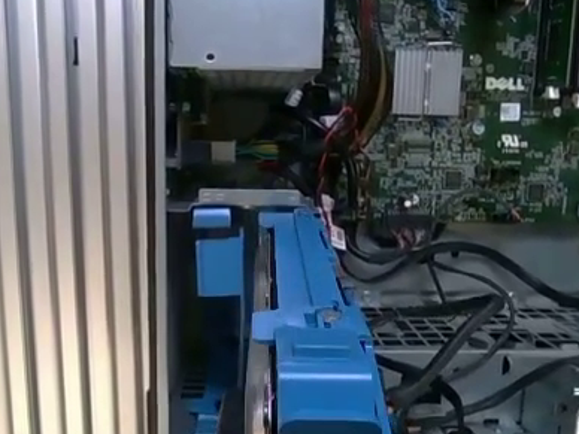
Give me the depth of the disk at 305,361. -> 0.114m
quick q: the surface at 394,249 under 0.2m from the cam? Yes or no? -> No
What is the depth value of the surface at 79,200? -> 0.397m
Estimate the camera's range to the surface at 506,267. -> 0.424m
